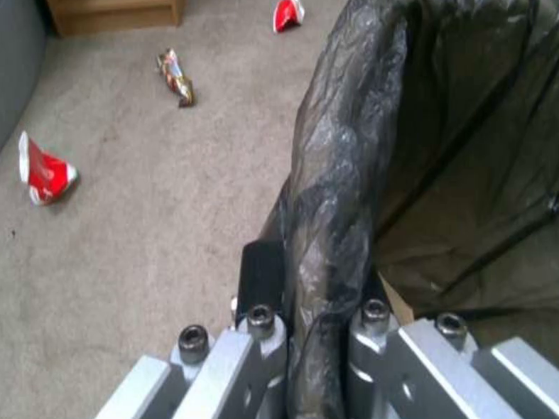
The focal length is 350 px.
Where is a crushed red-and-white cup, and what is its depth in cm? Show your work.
Pixel: (289, 13)
Edge pixels: (274, 11), (301, 3)
Apparent span = sqrt((301 - 274)^2 + (11 - 3)^2) = 28 px
Real span: about 9.3 cm
Depth = focal length * real span / apparent span = 350 * 9.3 / 28 = 116.3 cm
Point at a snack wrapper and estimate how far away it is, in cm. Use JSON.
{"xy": [180, 84], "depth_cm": 91.1}
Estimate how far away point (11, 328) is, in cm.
56.1
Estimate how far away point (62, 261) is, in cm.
64.0
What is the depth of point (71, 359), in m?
0.54
